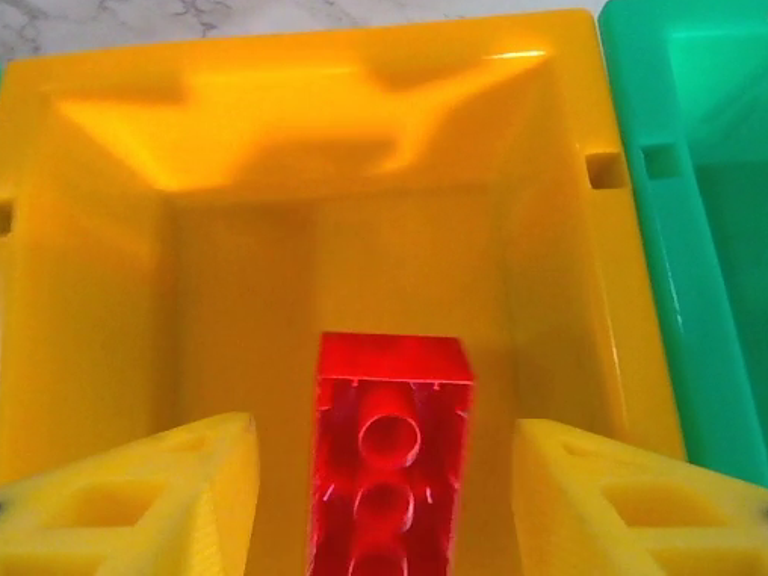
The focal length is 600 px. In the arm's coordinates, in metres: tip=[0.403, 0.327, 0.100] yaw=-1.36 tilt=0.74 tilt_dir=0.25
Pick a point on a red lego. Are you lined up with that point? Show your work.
Red lego: at (390, 448)
Where the gripper would land if it went straight down: (386, 446)
Error right in the image ≈ 0.001 m
Error up in the image ≈ 0.000 m
Image right, in the arm's axes = (cos(yaw), sin(yaw)) = (cos(-1.36), sin(-1.36)) = (0.209, -0.978)
Image up, in the arm's axes = (-sin(yaw), cos(yaw)) = (0.978, 0.209)
Move = error right × image right + error up × image up = 0.001 × (0.209, -0.978) + 0.000 × (0.978, 0.209) = (0.000, -0.001) m
Target = tip + move = (0.403, 0.327) + (0.000, -0.001) = (0.403, 0.326) m
Length of the move = √(0.000² + (-0.001)²) = 0.001 m
Lined up (within 0.02 m)? 0.001 < 0.02, so yes
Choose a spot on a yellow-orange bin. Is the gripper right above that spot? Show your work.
Yellow-orange bin: at (82, 306)
Where the gripper would land if it went straight down: (386, 446)
Error right in the image ≈ -0.063 m
Error up in the image ≈ 0.025 m
Image right, in the arm's axes = (cos(yaw), sin(yaw)) = (cos(-1.36), sin(-1.36)) = (0.209, -0.978)
Image up, in the arm's axes = (-sin(yaw), cos(yaw)) = (0.978, 0.209)
Move = error right × image right + error up × image up = -0.063 × (0.209, -0.978) + 0.025 × (0.978, 0.209) = (0.011, 0.067) m
Target = tip + move = (0.403, 0.327) + (0.011, 0.067) = (0.414, 0.394) m
Length of the move = √(0.011² + 0.067²) = 0.068 m
Lined up (within 0.02 m)? 0.068 ≥ 0.02, so no
